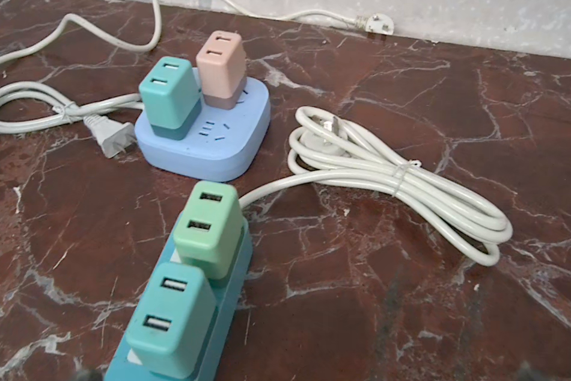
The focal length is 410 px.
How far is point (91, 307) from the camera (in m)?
0.27
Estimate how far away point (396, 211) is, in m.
0.32
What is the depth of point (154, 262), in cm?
28.9
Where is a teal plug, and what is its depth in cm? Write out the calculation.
Location: (170, 90)
Endpoints: (144, 105), (200, 90)
Apparent size = sqrt((200 - 144)**2 + (105 - 90)**2) = 58 px
Real size ~ 4.4 cm
Depth = focal length * real size / apparent size = 410 * 4.4 / 58 = 31.1 cm
